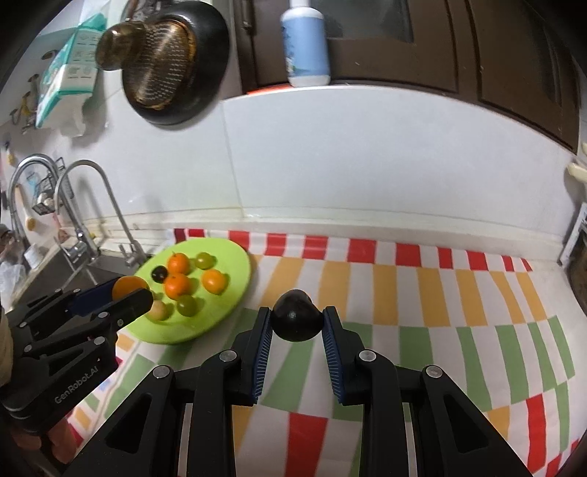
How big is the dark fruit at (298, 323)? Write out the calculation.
Physical span ≈ 2.6 cm
Endpoints: (279, 298), (310, 338)
Span in pixels = √((310 − 279)² + (338 − 298)²) = 51 px
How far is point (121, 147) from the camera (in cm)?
33.1
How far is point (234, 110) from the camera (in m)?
0.270
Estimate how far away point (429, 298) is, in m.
0.258
